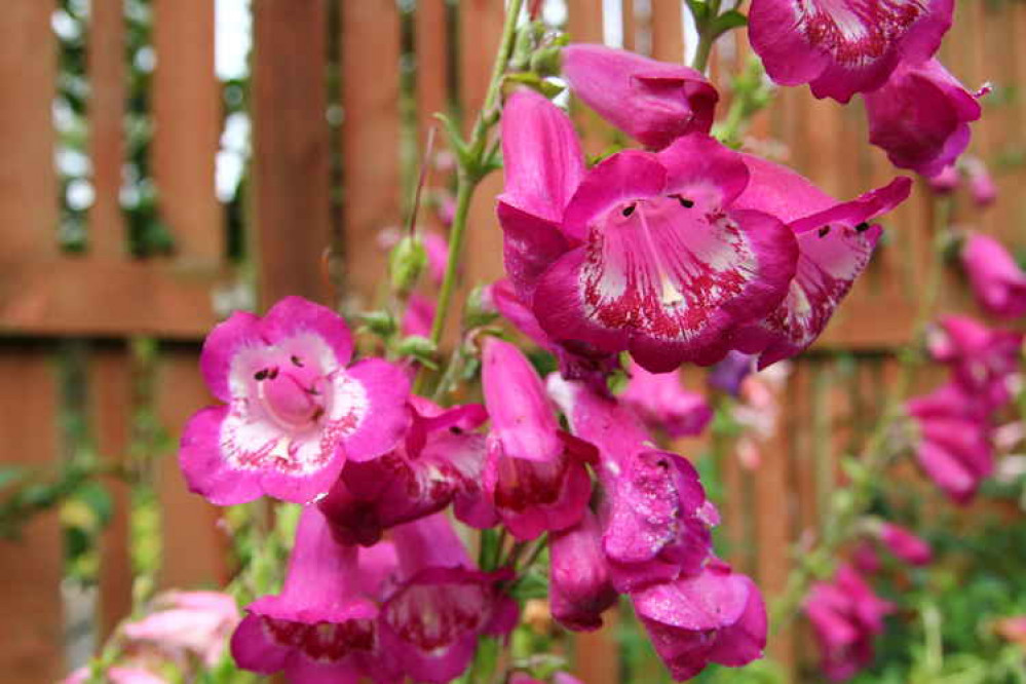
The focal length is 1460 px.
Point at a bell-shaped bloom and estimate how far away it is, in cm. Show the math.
Pixel: (635, 241)
Edge pixels: (507, 180), (774, 307)
Size in pixels = √((774 − 507)² + (307 − 180)²) = 296 px
Physical size ≈ 5.0 cm
Depth = focal length × physical size ÷ size in pixels = 1460 × 5.0 ÷ 296 = 24.7 cm
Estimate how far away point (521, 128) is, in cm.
26.5
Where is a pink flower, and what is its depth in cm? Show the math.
Pixel: (288, 406)
Edge pixels: (183, 467), (376, 358)
Size in pixels = √((376 − 183)² + (467 − 358)²) = 222 px
Physical size ≈ 4.1 cm
Depth = focal length × physical size ÷ size in pixels = 1460 × 4.1 ÷ 222 = 27.0 cm
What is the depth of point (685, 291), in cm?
25.1
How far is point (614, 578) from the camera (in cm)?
25.8
